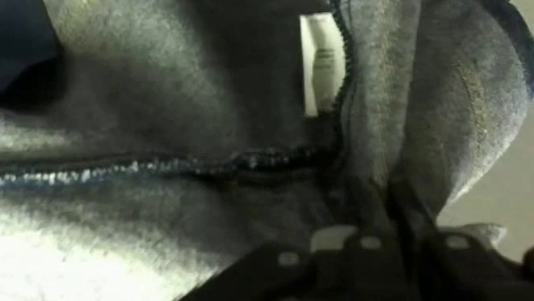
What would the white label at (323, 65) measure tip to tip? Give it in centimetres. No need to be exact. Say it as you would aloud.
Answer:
three centimetres
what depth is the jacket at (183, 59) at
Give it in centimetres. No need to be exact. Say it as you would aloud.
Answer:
eighteen centimetres
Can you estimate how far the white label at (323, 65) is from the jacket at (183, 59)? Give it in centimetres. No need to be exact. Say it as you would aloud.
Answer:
four centimetres
